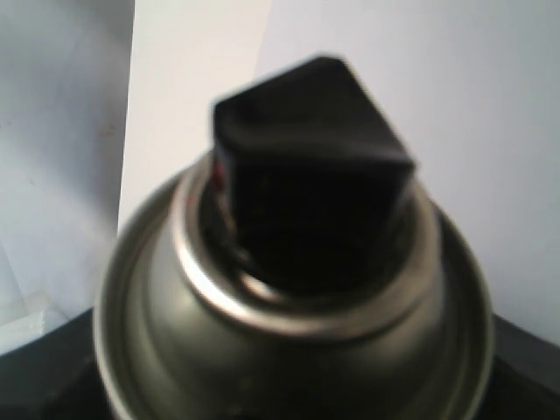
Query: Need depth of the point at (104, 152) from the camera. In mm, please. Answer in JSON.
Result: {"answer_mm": 501}
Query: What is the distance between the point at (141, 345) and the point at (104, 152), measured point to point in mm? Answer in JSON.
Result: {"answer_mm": 467}
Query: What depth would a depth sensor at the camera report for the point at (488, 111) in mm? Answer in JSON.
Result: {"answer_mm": 134}
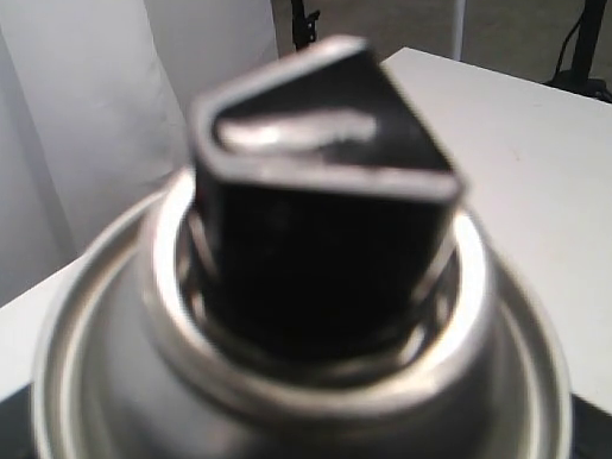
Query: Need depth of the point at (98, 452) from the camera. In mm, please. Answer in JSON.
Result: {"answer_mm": 71}
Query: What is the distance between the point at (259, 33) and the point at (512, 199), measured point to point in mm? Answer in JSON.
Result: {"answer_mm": 489}
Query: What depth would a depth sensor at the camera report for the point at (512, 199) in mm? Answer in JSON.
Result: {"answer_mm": 476}
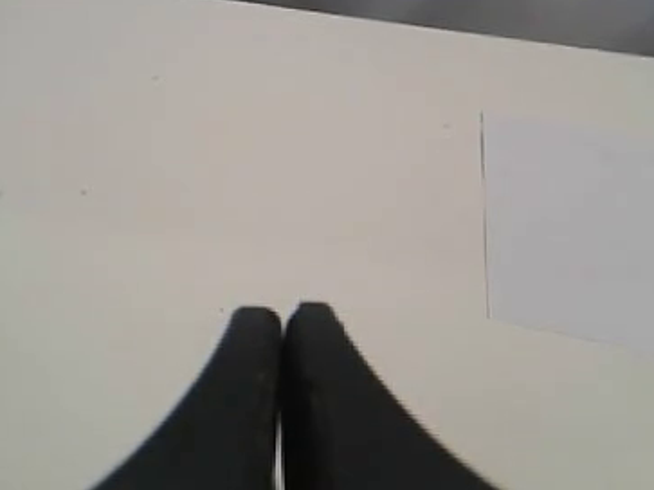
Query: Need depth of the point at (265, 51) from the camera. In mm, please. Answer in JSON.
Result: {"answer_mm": 601}
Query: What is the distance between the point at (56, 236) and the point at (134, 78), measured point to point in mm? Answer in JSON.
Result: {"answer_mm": 165}
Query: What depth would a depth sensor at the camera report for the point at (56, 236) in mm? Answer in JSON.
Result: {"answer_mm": 417}
